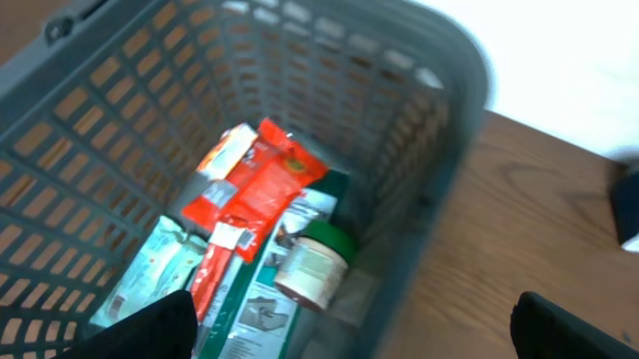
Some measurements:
The remaining forward travel before the fingers are even with the packet at x=169, y=256 is 10.1 inches.
The arm's lateral step to align the jaws with the packet at x=169, y=256 is 8.2 inches left.
The lateral correction needed for the green cap at x=321, y=232 is to the left.
The axial distance from the jaws to the green cap at x=321, y=232 is 10.4 inches.
